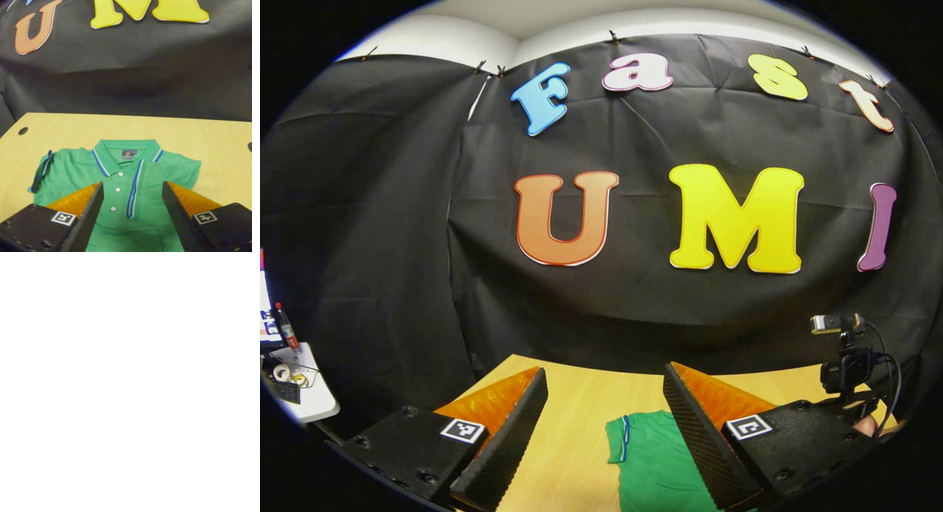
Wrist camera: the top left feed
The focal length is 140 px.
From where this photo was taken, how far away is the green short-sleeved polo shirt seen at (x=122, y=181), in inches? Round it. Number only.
10

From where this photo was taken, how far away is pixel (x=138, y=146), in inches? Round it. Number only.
13

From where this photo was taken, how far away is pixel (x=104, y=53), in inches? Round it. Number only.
14

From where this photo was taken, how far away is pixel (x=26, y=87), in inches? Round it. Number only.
21

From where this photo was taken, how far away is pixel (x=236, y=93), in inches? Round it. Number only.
12

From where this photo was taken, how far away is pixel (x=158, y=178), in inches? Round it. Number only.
10

